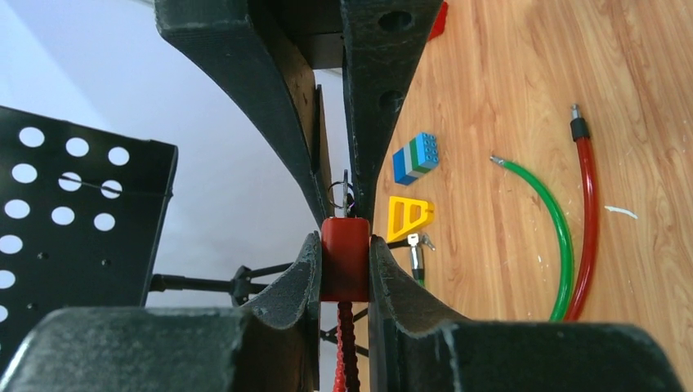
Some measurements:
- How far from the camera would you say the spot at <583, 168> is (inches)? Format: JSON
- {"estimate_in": 15.8}
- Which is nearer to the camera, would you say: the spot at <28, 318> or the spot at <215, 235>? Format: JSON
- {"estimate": "spot at <28, 318>"}
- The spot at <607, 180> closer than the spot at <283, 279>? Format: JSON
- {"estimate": false}
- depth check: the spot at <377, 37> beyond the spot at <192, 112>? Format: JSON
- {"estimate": false}
